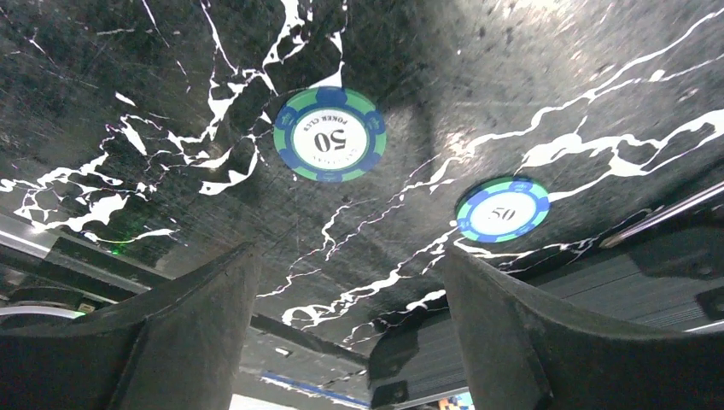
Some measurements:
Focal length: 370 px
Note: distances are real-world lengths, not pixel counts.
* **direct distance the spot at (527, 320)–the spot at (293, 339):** 221 mm.
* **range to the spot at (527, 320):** 77 mm.
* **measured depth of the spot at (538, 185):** 150 mm.
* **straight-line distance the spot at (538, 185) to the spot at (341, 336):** 168 mm.
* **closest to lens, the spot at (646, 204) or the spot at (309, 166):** The spot at (309, 166).
